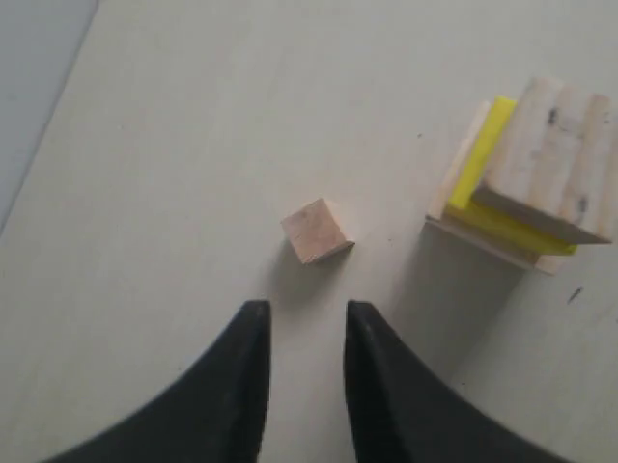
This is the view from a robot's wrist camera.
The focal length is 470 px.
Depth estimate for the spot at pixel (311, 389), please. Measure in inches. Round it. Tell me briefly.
15 inches from the camera.
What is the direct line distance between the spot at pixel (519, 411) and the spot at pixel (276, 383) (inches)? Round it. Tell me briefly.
Somewhere around 7 inches.
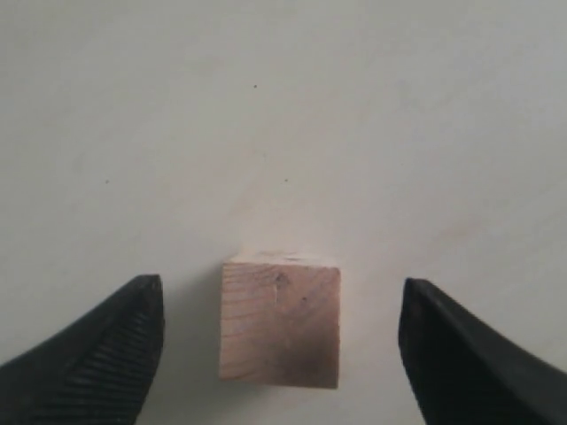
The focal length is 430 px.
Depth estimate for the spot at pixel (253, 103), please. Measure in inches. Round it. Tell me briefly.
7 inches from the camera.
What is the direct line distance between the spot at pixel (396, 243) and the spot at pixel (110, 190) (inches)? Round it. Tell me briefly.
Somewhere around 5 inches.
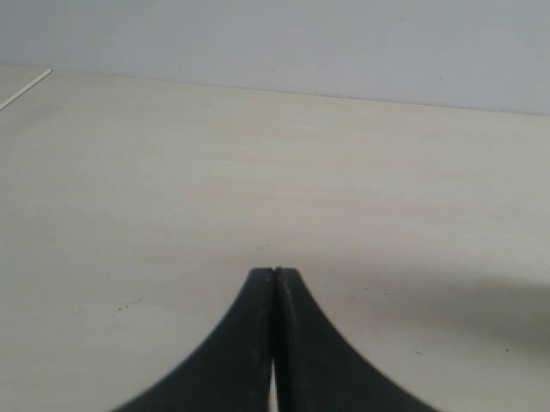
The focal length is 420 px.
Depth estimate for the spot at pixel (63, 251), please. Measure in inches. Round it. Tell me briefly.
14 inches from the camera.
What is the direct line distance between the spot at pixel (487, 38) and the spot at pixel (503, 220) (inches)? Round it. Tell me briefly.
Somewhere around 12 inches.
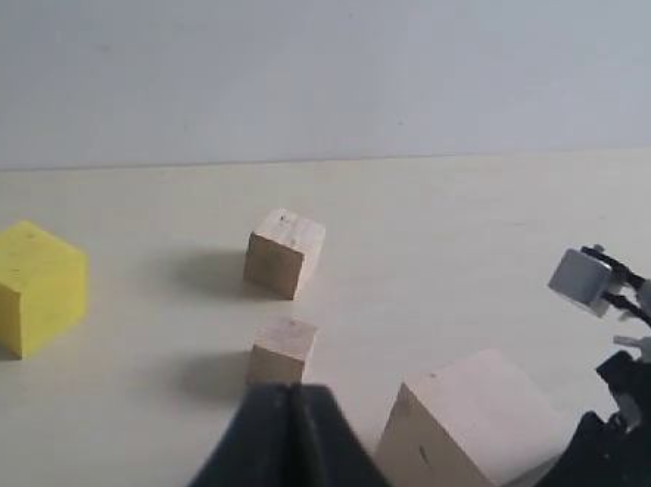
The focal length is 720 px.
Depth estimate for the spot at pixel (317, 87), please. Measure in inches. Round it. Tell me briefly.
29 inches from the camera.
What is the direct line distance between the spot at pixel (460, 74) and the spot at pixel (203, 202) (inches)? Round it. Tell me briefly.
Somewhere around 12 inches.
